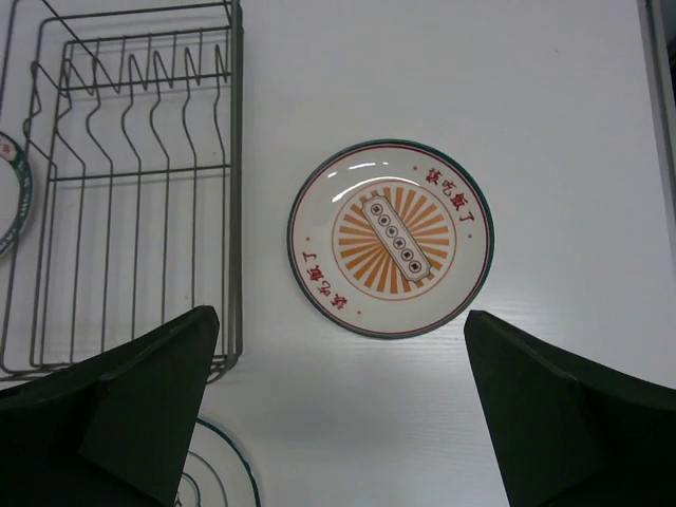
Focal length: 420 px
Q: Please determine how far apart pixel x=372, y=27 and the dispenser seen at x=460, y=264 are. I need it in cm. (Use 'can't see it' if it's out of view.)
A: can't see it
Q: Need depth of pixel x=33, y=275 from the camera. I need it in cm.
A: 43.4
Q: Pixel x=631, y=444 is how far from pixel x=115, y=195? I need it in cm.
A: 49.1
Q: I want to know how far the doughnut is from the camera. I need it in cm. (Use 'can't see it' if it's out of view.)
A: can't see it
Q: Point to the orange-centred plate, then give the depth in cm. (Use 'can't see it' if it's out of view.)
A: x=390, y=238, 41.7 cm
